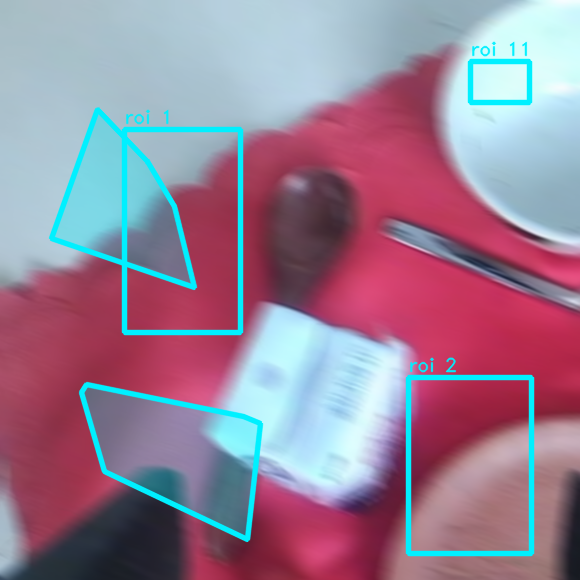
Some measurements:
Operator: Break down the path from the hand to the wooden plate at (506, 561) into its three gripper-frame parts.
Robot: Right by 5.1 cm / down by 10.9 cm / forward by 12.5 cm.
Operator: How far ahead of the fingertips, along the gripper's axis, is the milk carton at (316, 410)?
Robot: 8.4 cm.
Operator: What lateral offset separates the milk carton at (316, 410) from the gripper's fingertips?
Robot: Left by 1.6 cm.
